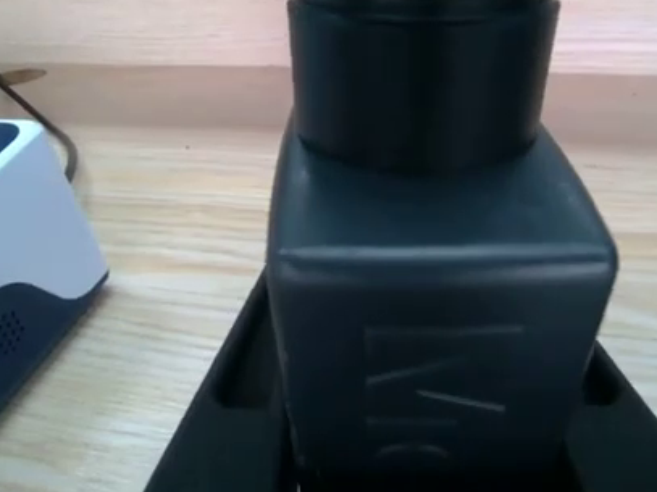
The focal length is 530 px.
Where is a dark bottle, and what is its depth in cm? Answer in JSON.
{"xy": [443, 250], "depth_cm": 5.5}
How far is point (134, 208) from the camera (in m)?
0.27
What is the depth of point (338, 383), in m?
0.06
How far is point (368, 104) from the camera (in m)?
0.06
